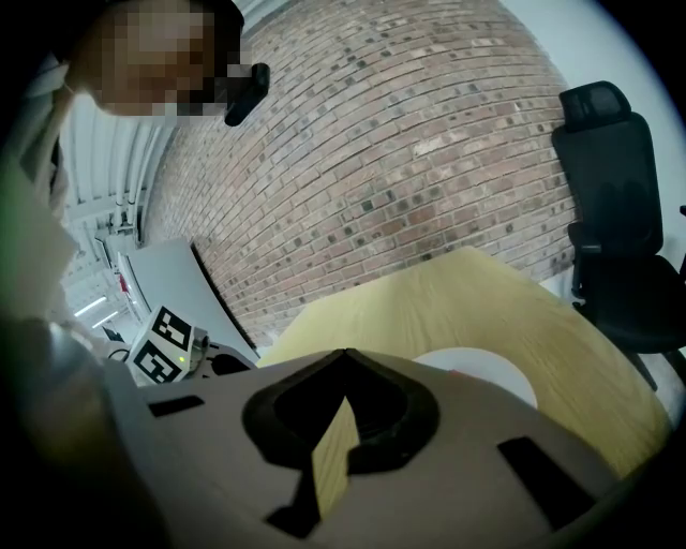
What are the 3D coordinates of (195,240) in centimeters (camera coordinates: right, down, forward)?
(-124.1, -23.0, 105.2)

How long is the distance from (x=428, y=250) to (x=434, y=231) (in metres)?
0.084

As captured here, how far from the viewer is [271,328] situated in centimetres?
111.1

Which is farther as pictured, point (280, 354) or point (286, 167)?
point (286, 167)

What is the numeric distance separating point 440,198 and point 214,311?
5.293 feet

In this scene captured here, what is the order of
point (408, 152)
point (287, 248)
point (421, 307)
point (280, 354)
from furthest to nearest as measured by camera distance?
point (287, 248) > point (408, 152) > point (280, 354) > point (421, 307)

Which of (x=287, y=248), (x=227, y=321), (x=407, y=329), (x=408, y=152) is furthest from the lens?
(x=227, y=321)

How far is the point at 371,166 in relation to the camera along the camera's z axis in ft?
1.880

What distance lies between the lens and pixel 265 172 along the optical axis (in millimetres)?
694

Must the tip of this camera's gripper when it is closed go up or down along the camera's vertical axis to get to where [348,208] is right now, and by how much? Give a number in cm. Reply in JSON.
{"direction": "up", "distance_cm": 30.7}

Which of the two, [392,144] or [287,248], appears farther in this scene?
[287,248]

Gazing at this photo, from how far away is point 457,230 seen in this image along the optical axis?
1.849 ft

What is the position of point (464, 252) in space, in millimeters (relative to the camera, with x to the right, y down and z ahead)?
(334, -44, 387)

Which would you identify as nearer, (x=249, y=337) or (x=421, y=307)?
(x=421, y=307)

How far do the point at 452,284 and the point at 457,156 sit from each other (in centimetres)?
53.0

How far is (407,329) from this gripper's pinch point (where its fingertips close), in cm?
18.7

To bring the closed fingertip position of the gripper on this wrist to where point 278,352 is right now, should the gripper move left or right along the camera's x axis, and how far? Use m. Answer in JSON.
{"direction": "left", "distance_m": 0.164}

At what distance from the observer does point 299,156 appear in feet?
2.054

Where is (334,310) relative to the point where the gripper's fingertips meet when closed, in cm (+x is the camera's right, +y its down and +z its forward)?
(-2.1, 7.0, 35.7)

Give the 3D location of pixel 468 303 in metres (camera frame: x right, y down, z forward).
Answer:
(0.203, 0.058, 0.222)

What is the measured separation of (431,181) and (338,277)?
585mm

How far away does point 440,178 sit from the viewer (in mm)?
516

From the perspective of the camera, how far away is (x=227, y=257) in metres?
0.987

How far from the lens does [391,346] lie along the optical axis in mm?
230

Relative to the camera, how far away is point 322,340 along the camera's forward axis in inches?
13.32

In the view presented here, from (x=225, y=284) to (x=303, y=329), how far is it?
1.062m

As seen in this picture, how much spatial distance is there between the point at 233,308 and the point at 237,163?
109.2 centimetres
